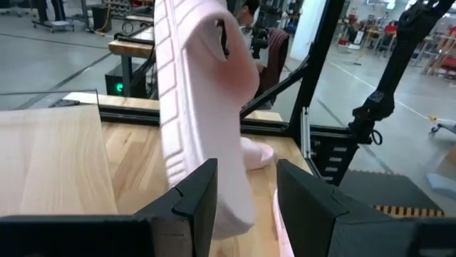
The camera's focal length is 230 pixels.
the pink slide at (x=204, y=126) forward separation from the jaw tips along the approach axis: 0.061 metres
the pink slide at (x=204, y=126) horizontal side vs hand: left
